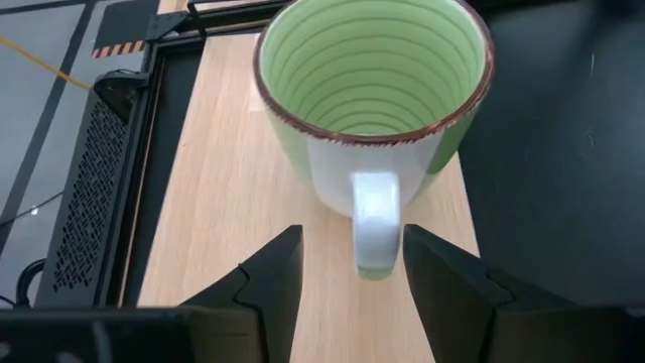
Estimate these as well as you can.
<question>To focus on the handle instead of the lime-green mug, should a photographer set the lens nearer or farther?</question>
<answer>nearer</answer>
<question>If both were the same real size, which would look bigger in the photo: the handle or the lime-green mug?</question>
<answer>the handle</answer>
